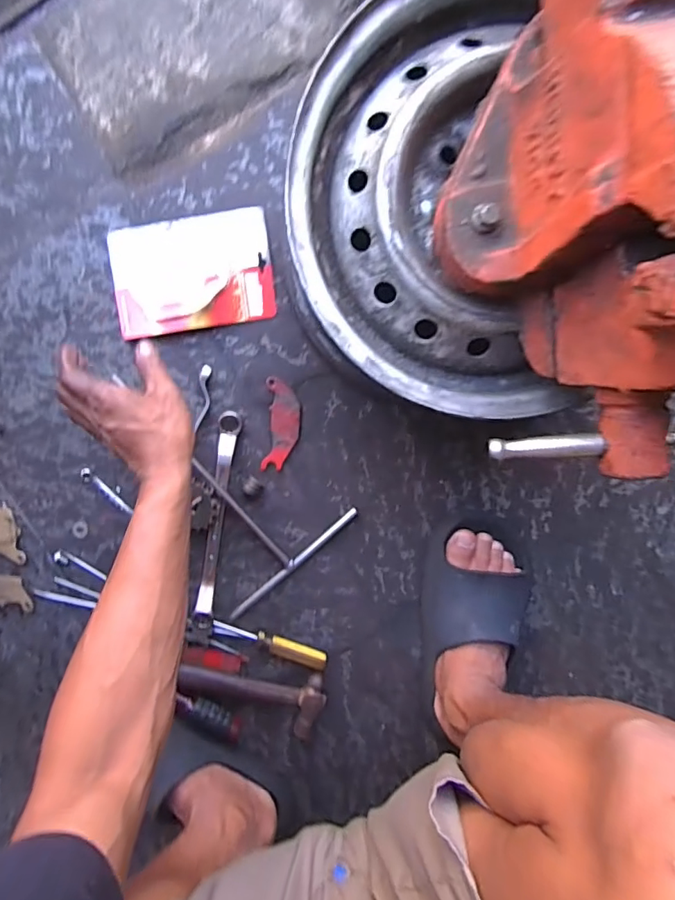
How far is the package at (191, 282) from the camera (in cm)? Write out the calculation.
Opposite edges: (114, 286), (271, 262)
True size across the line of sight ≈ 17.5 cm
Size in pixels = √((271 − 114)² + (286 − 262)²) = 159 px
Focal length ≈ 500 px
Distance from the camera = focal length × true size / size in pixels = 500 × 17.5 / 159 = 55.0 cm
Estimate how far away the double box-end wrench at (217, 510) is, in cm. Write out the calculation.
Opposite edges: (233, 411), (202, 635)
True size across the line of sight ≈ 26.0 cm
Size in pixels = √((233 − 202)² + (635 − 411)²) = 226 px
Distance from the camera = focal length × true size / size in pixels = 500 × 26.0 / 226 = 57.5 cm
